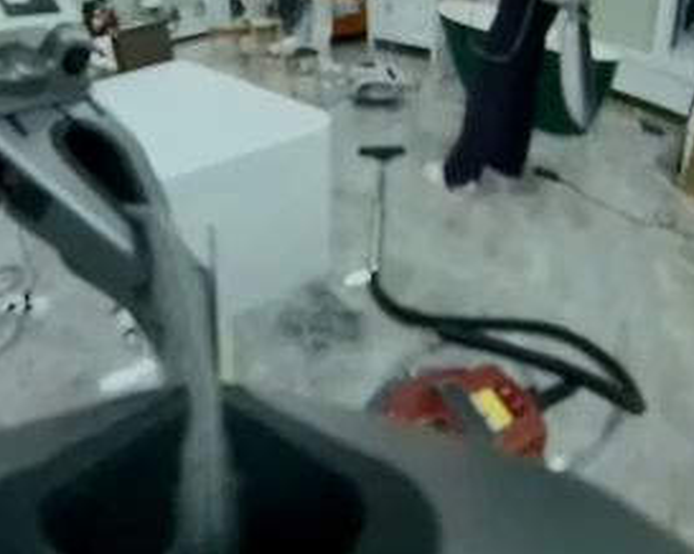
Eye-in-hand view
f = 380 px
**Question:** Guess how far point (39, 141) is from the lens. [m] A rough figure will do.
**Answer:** 0.12

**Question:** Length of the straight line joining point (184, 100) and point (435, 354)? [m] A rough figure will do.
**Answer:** 1.21

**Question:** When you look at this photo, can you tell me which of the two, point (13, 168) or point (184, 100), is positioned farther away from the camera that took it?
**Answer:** point (184, 100)

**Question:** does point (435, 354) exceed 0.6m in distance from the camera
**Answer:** Yes

